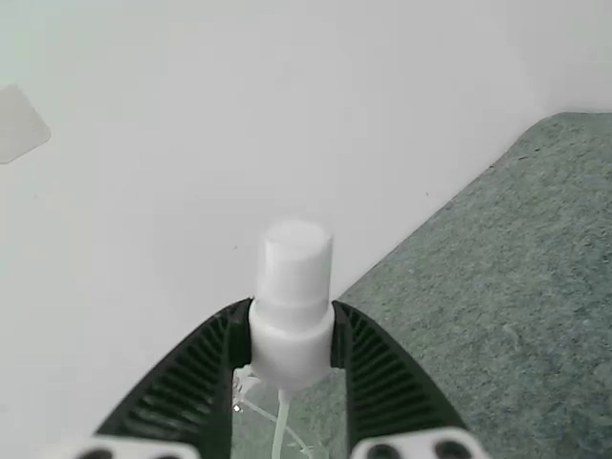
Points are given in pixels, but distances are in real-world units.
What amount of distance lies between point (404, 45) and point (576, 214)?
18.3 centimetres

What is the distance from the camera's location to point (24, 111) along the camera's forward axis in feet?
1.039

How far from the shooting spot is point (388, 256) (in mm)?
394

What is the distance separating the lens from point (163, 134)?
0.340 m

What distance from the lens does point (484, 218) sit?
1.112 feet

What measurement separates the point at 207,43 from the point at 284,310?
27.3cm

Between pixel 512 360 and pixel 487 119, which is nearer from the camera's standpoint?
pixel 512 360

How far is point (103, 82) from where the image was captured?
1.053 ft

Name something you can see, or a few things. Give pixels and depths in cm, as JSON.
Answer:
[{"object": "pale wall", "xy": [192, 115], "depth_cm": 34.0}]

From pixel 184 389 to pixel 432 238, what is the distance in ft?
1.012

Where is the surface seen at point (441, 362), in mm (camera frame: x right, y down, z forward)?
(86, 84, 269)

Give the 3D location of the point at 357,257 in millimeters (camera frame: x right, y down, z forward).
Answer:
(51, 29, 409)

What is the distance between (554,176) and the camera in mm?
317

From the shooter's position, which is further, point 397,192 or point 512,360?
point 397,192

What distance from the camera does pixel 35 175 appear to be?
1.087ft

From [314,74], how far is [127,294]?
243mm

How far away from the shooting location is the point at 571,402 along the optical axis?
20.1cm
